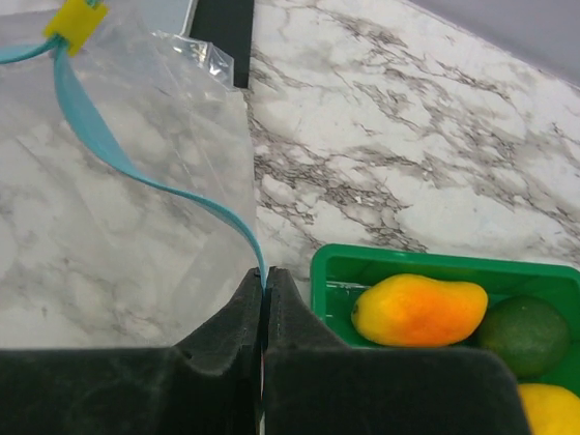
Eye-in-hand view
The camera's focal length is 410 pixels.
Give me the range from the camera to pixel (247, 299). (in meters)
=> Depth: 0.109 meters.
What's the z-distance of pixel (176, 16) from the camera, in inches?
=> It's 16.4 inches away.
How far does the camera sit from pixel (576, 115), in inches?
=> I'd say 20.4 inches.
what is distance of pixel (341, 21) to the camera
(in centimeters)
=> It's about 51.6 centimeters away.
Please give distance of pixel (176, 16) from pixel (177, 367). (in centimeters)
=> The distance is about 45.0 centimeters.
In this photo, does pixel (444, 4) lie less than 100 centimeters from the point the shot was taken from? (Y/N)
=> Y
